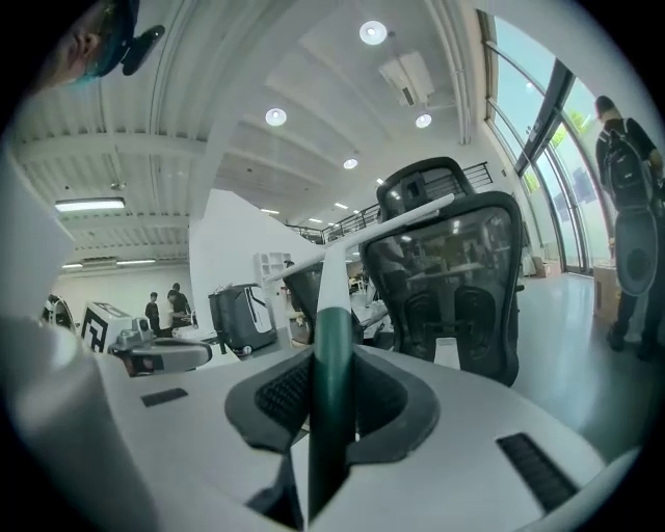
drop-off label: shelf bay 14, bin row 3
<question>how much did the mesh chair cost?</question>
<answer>Can't tell from the photo.</answer>
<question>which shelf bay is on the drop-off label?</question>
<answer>The label says shelf bay 14.</answer>
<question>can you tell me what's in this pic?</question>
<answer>A fisheye view of a bright, open workspace with a dark green and white pole-like object up close, black mesh chairs behind it, a few people around and tall windows on the right.</answer>
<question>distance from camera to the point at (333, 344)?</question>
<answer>0.088 metres</answer>
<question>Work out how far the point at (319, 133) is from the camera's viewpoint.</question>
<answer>4.194 metres</answer>
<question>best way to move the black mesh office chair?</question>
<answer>Hold the backrest frame and push gently.</answer>
